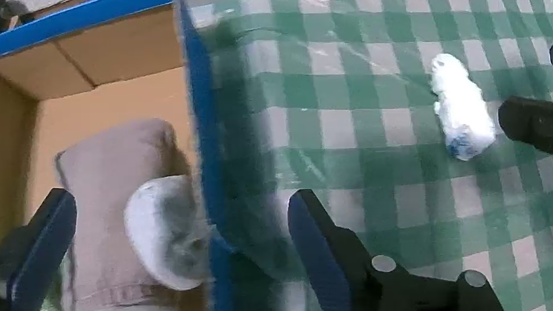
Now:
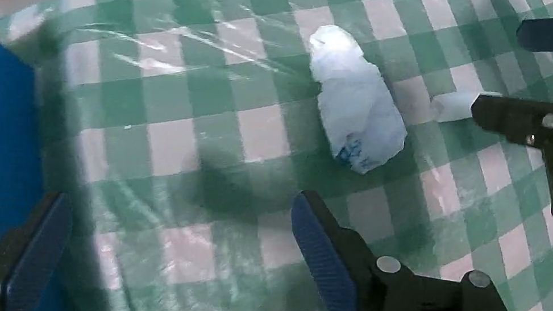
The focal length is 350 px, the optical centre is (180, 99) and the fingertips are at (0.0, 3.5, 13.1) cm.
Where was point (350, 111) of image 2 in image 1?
[462, 113]
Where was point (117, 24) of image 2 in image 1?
[291, 31]
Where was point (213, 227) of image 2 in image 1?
[364, 192]
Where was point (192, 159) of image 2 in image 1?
[351, 139]
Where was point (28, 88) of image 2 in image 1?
[209, 71]
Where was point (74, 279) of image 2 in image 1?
[243, 235]
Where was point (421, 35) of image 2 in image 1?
[500, 71]
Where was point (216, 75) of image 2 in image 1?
[366, 81]
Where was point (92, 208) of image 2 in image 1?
[276, 170]
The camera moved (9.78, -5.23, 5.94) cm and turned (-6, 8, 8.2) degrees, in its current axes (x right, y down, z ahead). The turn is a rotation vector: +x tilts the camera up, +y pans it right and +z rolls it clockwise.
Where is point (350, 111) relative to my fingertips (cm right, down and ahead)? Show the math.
In image 1: (462, 113)
Lens distortion: too large to triangulate
Estimated depth ~ 18.2 cm
Right of the camera ~ 9.7 cm
Down from the camera ~ 0.7 cm
From the fingertips = (right, down, depth) - fingertips = (9.7, 0.7, 18.2) - (0.0, 3.5, 13.1) = (9.7, -2.8, 5.1) cm
Between the fingers? no
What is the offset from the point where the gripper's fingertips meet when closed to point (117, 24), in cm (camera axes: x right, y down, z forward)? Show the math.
In image 1: (291, 31)
Lens distortion: too large to triangulate
Estimated depth ~ 26.1 cm
Right of the camera ~ -4.8 cm
Down from the camera ~ -5.8 cm
From the fingertips = (right, down, depth) - fingertips = (-4.8, -5.8, 26.1) - (0.0, 3.5, 13.1) = (-4.8, -9.3, 13.0) cm
Between the fingers? no
